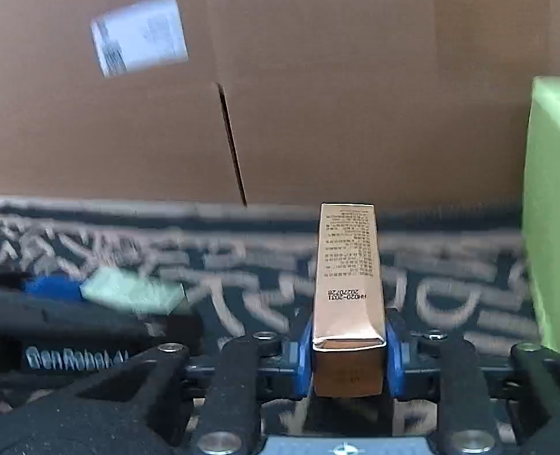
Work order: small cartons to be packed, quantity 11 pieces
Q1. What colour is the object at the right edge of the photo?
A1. Light green.

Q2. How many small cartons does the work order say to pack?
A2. 11 pieces.

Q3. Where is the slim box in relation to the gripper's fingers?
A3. The slim box is between the gripper's two fingers.

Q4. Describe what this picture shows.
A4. A robot gripper with blue fingertips holds a slim gold box above a dark patterned cloth, with a large cardboard surface behind it and a green object at the right edge.

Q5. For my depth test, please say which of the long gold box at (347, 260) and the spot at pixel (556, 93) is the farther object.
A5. The spot at pixel (556, 93).

